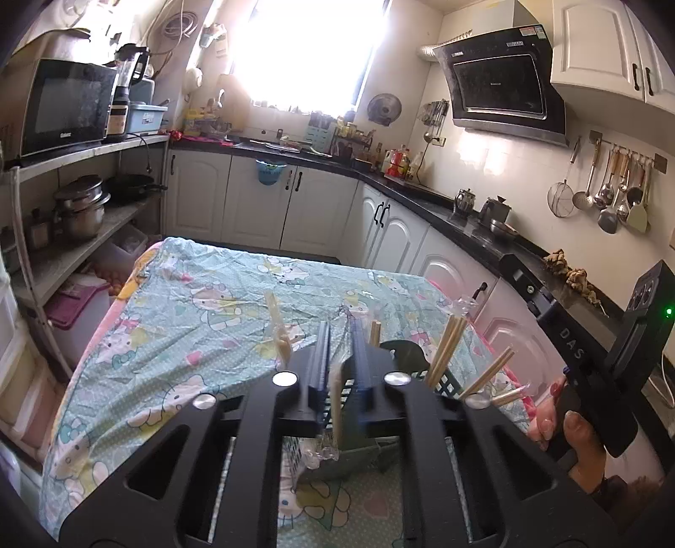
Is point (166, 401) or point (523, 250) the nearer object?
point (166, 401)

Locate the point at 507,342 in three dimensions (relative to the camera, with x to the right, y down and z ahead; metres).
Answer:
(0.447, 0.194, 0.555)

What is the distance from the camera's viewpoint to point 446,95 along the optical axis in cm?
159.5

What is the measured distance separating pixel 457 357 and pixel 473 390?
0.274m

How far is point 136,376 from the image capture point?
0.787 feet

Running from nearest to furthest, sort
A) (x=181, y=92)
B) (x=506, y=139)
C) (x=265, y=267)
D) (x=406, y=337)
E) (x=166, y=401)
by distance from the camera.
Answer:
1. (x=166, y=401)
2. (x=406, y=337)
3. (x=265, y=267)
4. (x=506, y=139)
5. (x=181, y=92)

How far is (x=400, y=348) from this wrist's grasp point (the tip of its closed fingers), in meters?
0.119

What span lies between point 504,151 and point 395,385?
1.554 metres

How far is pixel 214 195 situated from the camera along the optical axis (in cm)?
143.0

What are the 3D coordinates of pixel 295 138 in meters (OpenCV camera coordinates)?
(-0.322, -1.024, 1.854)

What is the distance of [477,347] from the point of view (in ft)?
1.636

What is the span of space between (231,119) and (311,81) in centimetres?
72.4

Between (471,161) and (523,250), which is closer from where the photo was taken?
(523,250)

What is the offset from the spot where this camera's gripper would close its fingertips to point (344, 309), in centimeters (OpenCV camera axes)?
(1.5, 4.6, 38.3)

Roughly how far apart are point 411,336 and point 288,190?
1292mm

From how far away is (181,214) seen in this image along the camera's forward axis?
142.0 centimetres

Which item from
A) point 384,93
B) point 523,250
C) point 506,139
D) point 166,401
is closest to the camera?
point 166,401

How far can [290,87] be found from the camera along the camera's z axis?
1.703 metres

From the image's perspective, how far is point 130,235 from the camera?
0.999 meters

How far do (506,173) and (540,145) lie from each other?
0.894 ft

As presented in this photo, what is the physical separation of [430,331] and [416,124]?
2050 mm

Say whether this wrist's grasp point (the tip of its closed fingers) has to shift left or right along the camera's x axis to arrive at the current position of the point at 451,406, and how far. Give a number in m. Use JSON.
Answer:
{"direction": "right", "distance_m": 0.039}

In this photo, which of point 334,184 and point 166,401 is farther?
point 334,184

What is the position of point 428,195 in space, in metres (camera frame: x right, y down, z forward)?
(0.470, -0.378, 1.246)

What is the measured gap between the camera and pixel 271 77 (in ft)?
5.327

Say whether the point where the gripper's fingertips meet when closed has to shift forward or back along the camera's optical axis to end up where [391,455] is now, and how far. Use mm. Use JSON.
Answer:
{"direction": "forward", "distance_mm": 77}

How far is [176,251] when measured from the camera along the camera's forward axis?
507 millimetres
